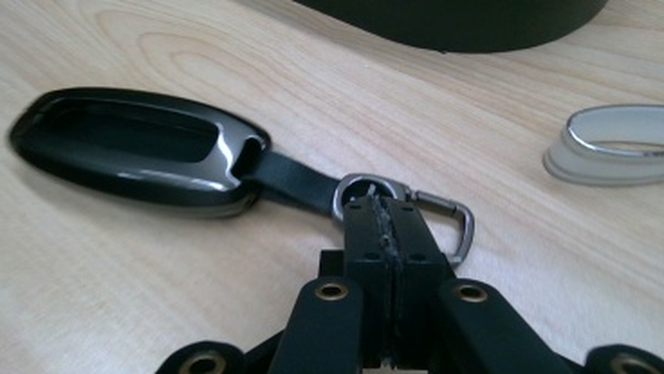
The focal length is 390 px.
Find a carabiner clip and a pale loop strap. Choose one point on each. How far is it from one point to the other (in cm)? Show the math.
Carabiner clip: at (361, 185), depth ≈ 11.0 cm
Pale loop strap: at (598, 158), depth ≈ 11.6 cm
Gap across the image ≈ 7.1 cm
Depth gap = 11.6 − 11.0 = 0.6 cm
Total distance = √(gap across the image² + depth gap²) = √(7.1² + 0.6²) = 7.1 cm
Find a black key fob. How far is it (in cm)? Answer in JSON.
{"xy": [154, 149], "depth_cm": 12.2}
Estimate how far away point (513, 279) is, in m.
0.113
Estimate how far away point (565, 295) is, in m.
0.110
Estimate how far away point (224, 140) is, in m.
0.120
